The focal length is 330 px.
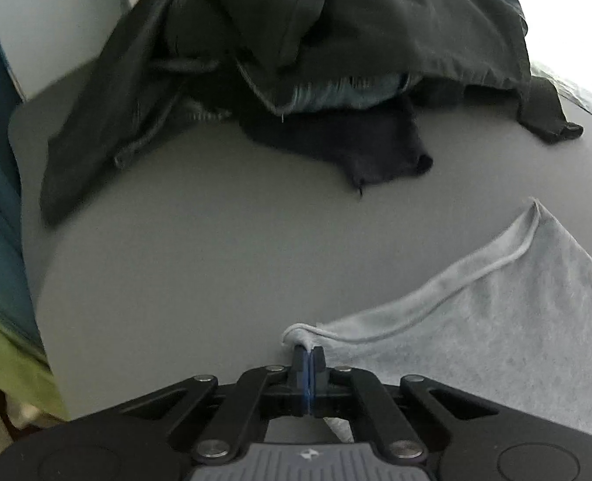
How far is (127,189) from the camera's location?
0.952 feet

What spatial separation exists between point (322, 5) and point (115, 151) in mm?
250

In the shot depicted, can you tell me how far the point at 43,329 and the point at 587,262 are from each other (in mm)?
436

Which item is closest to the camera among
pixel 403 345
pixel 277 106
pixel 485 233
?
pixel 403 345

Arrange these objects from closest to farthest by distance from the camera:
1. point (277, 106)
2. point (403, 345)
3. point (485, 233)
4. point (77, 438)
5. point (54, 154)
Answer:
point (77, 438), point (403, 345), point (485, 233), point (277, 106), point (54, 154)

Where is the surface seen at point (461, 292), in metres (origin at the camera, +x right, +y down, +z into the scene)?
(0.100, 0.030, 0.178)

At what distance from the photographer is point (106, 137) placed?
0.289m

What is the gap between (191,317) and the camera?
0.195 metres

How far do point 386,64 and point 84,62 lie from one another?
0.493 metres

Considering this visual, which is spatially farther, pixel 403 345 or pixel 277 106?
pixel 277 106

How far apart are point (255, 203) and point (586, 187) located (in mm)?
314

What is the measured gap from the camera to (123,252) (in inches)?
9.41

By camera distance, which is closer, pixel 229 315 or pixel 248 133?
pixel 229 315

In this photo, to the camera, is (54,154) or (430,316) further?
(54,154)

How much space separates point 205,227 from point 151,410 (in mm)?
177

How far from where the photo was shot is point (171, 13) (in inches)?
8.58

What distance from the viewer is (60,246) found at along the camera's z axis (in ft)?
0.856

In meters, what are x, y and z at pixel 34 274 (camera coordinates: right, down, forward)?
(-0.260, 0.025, 0.247)

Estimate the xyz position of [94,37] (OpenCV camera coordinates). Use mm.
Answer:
(-334, -347, 387)

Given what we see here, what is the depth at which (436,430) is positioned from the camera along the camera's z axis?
0.063 meters

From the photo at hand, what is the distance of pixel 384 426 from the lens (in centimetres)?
6.3

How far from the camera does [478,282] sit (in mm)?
180

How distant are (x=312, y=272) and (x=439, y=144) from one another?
0.589 feet
